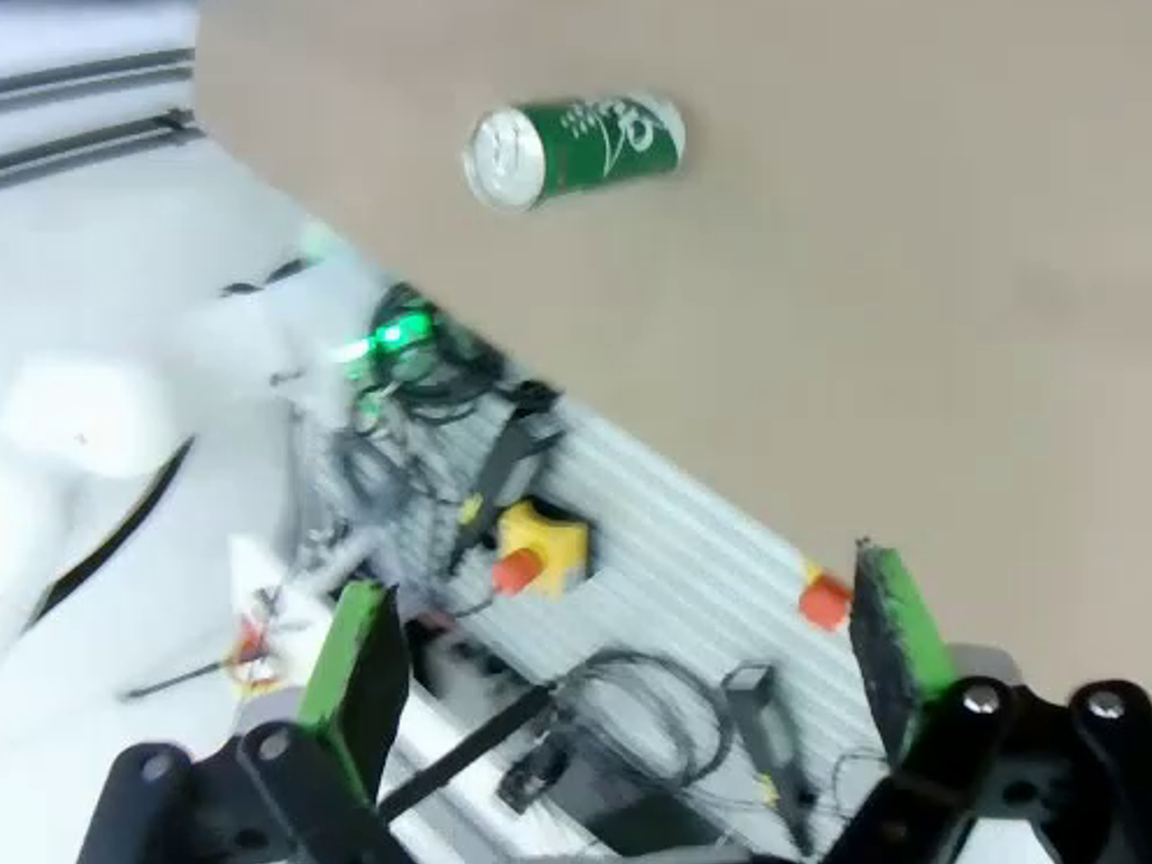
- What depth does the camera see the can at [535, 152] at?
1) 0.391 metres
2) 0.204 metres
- 1) 0.391 metres
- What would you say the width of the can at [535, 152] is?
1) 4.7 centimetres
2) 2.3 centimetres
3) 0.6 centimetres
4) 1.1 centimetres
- 1) 4.7 centimetres
